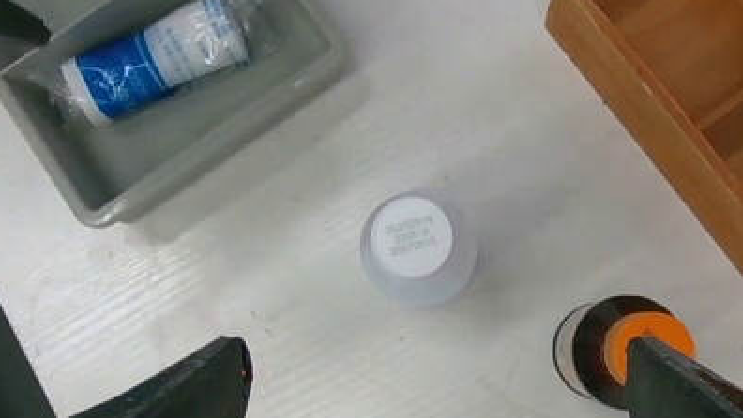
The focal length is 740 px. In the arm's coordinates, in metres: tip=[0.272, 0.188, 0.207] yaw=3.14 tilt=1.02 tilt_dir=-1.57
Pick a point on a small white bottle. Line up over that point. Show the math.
Small white bottle: pixel (417, 238)
Where the gripper would land: (442, 357)
Gap right in the image ≈ -0.008 m
Gap up in the image ≈ 0.039 m
Image right, in the arm's axes = (cos(yaw), sin(yaw)) = (cos(3.14), sin(3.14)) = (-1.000, 0.002)
Image up, in the arm's axes = (-sin(yaw), cos(yaw)) = (-0.002, -1.000)
Move = gap right × image right + gap up × image up = -0.008 × (-1.000, 0.002) + 0.039 × (-0.002, -1.000) = (0.008, -0.039) m
New position = tip + move = (0.272, 0.188) + (0.008, -0.039) = (0.280, 0.149) m
Length of the move = √(0.008² + (-0.039)²) = 0.040 m
Already lined up (within 0.02 m)? 0.040 ≥ 0.02, so no
